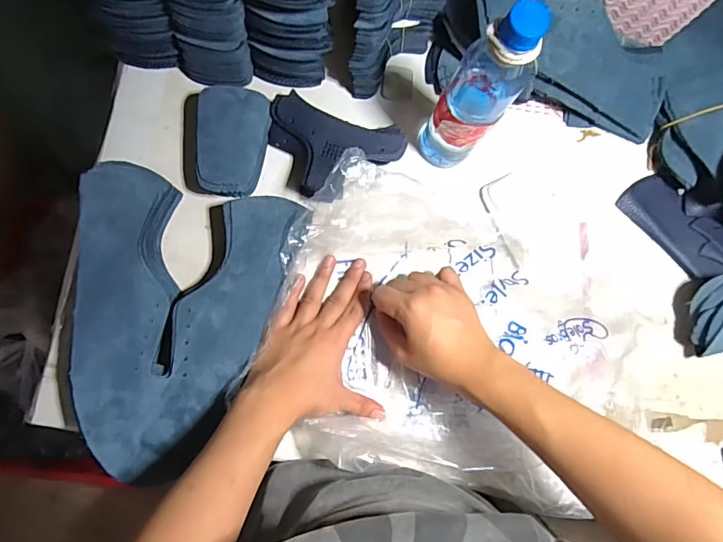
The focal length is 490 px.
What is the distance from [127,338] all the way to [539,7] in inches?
17.59

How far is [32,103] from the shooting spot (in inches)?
37.22

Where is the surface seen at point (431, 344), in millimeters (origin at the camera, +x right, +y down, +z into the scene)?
(63, 67, 445)

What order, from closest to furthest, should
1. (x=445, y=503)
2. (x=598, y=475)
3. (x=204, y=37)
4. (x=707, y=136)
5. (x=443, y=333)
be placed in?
(x=598, y=475), (x=445, y=503), (x=443, y=333), (x=204, y=37), (x=707, y=136)

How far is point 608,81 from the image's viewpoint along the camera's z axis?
0.556 metres

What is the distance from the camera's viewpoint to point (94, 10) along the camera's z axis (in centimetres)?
46.9

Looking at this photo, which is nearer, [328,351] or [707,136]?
[328,351]

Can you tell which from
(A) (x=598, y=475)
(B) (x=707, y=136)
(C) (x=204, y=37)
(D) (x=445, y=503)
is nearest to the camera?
(A) (x=598, y=475)

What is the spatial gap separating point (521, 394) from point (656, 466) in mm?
105

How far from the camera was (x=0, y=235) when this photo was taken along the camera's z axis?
1.079m

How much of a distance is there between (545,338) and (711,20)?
437 mm

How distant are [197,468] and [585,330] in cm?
38.8

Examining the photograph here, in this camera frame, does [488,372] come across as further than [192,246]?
No

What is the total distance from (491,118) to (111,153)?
402 millimetres

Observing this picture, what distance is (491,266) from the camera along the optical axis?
541 millimetres

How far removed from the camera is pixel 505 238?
1.800 ft

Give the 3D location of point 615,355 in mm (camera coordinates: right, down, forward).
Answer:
(256, 86, 496)

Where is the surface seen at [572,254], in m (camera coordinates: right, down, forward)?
(0.243, -0.019, 0.569)

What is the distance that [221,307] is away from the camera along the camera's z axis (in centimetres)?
47.4

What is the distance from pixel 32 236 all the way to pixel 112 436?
800 millimetres

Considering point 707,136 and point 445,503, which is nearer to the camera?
point 445,503

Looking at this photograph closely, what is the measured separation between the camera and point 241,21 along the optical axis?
18.92 inches

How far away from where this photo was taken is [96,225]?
47.7 cm
